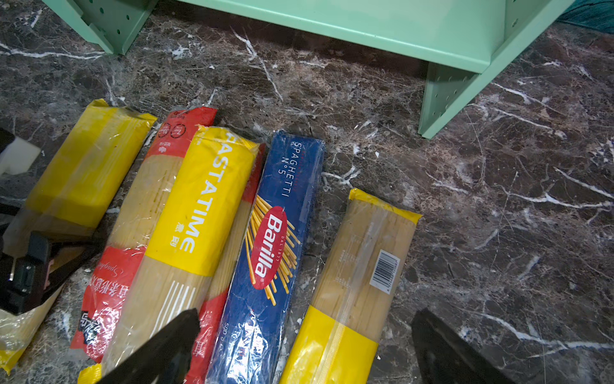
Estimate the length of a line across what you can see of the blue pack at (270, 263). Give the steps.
Real size ≈ 6.5 cm
Opposite edges: (239, 255), (298, 270)
Size in pixels = √((298 - 239)² + (270 - 255)²) = 61 px
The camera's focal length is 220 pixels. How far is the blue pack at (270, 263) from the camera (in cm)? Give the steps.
Depth = focal length × real size / size in pixels = 220 × 6.5 / 61 = 23.4 cm
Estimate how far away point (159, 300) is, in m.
0.20
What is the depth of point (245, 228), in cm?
25.2
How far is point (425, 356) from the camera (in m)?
0.08
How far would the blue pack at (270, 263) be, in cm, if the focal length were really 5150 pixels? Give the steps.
Depth = focal length × real size / size in pixels = 5150 × 6.5 / 61 = 548.8 cm
